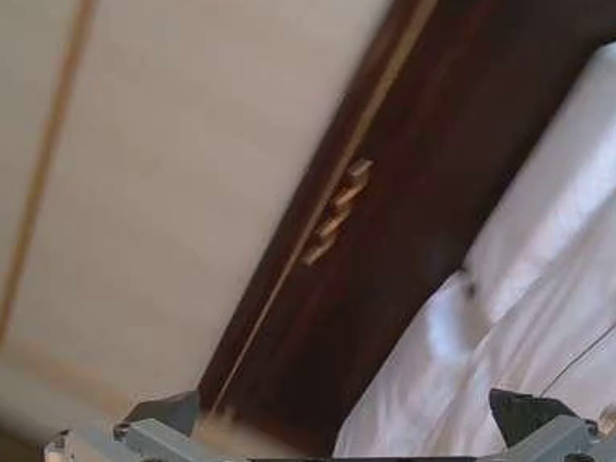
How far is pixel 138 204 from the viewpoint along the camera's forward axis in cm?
213.5

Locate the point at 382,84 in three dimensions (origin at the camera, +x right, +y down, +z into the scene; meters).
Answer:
(0.204, -0.400, 1.764)

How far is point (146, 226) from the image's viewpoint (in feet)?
7.106

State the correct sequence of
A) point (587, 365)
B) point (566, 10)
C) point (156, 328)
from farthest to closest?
point (156, 328)
point (566, 10)
point (587, 365)

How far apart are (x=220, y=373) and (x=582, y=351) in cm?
152.5

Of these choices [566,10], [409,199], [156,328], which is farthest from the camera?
[156,328]

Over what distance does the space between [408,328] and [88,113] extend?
1.221m

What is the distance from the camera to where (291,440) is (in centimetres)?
238.6

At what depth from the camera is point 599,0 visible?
1.592 m

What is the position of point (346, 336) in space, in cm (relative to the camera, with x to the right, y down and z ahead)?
(13.2, 36.1, 215.3)

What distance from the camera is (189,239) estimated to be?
2.157m

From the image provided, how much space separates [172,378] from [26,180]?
898mm

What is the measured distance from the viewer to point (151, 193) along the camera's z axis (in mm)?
2108

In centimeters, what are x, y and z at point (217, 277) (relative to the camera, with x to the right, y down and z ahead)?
(-31.2, 16.0, 219.8)

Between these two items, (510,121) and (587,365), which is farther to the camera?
(510,121)

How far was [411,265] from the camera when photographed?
6.553 feet

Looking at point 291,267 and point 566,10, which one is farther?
point 291,267

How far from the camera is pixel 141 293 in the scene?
2.288 metres

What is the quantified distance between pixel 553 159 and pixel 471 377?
566 millimetres

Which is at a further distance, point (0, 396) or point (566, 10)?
point (0, 396)

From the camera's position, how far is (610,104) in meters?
1.364

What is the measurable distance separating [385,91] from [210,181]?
63.6 centimetres

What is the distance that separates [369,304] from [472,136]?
25.20 inches
